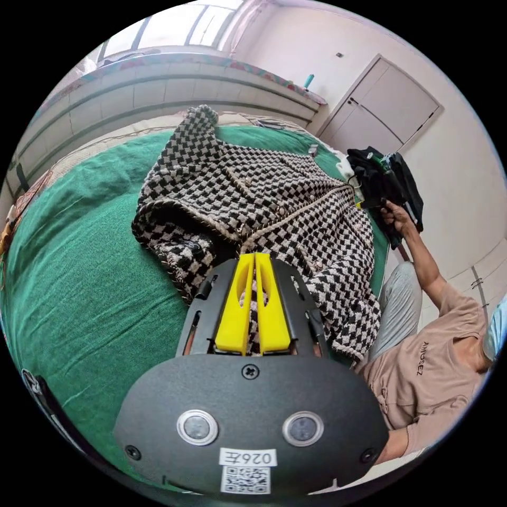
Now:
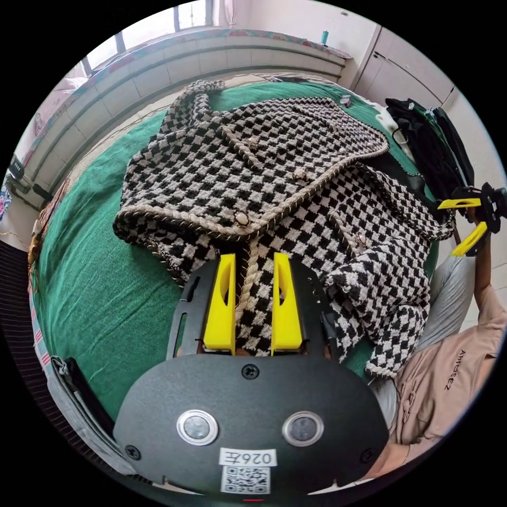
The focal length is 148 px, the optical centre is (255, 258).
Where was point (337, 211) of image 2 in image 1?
[302, 245]
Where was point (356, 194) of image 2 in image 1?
[315, 231]
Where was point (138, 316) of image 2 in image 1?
[132, 333]
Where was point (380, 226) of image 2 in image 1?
[332, 255]
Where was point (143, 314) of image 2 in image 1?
[139, 331]
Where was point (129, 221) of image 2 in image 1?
moved
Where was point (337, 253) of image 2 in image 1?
[303, 275]
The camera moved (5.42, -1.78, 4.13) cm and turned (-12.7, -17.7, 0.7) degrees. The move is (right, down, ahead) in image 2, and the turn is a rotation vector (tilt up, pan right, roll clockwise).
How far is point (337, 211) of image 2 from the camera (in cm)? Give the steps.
In image 1: (302, 245)
Lens distortion: too large to triangulate
Depth ~ 19.8 cm
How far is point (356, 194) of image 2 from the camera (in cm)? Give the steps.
In image 1: (315, 231)
Lens distortion: too large to triangulate
Depth ~ 21.1 cm
